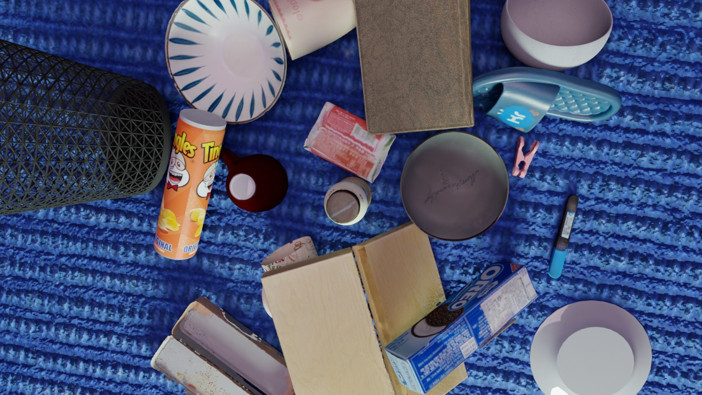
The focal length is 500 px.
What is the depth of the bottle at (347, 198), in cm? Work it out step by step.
Edges: (347, 177), (347, 225)
Physical size across the line of sight: about 6.4 cm
Size in the image = 225 - 177 = 48 px
Depth = focal length * physical size / size in the image = 500 * 6.4 / 48 = 66.7 cm
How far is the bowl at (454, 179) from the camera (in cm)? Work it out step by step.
Edges: (454, 131), (454, 241)
Physical size across the line of sight: about 15.5 cm
Size in the image = 241 - 131 = 110 px
Depth = focal length * physical size / size in the image = 500 * 15.5 / 110 = 70.5 cm
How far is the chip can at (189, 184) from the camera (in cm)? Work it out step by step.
Edges: (204, 111), (171, 259)
Physical size across the line of sight: about 21.5 cm
Size in the image = sqrt((204 - 171)^2 + (259 - 111)^2) = 152 px
Depth = focal length * physical size / size in the image = 500 * 21.5 / 152 = 70.7 cm
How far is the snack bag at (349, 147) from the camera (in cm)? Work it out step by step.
Edges: (314, 124), (385, 160)
Physical size across the line of sight: about 11.5 cm
Size in the image = sqrt((385 - 314)^2 + (160 - 124)^2) = 80 px
Depth = focal length * physical size / size in the image = 500 * 11.5 / 80 = 71.9 cm
